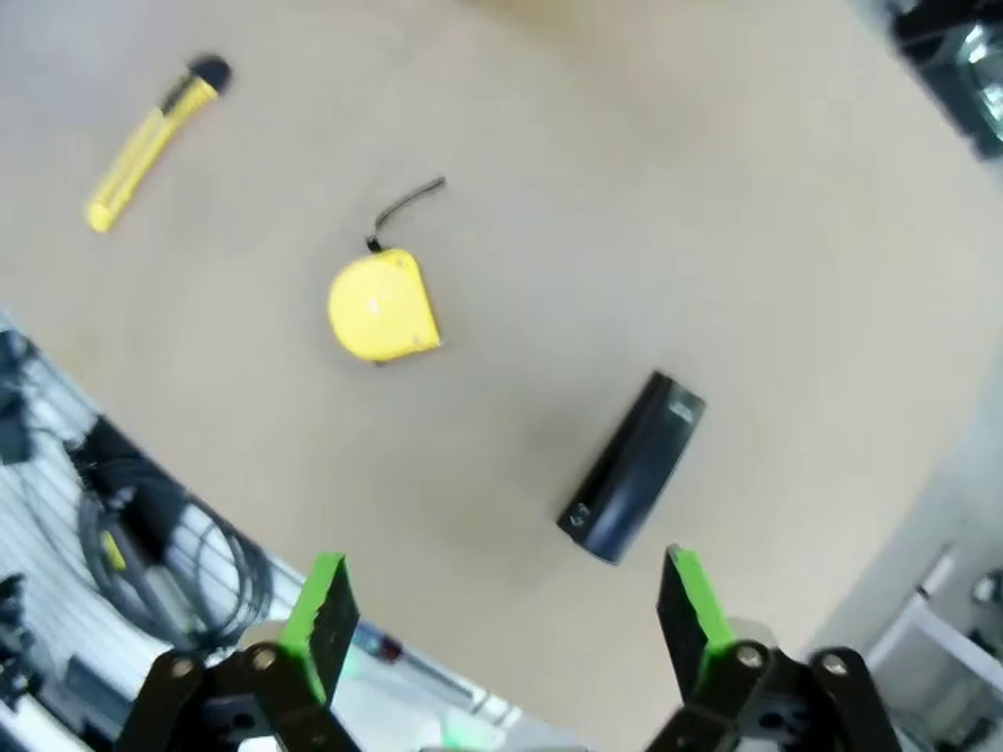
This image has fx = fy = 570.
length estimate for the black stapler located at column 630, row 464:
11 cm
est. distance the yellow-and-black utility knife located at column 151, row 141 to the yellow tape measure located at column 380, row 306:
21 cm
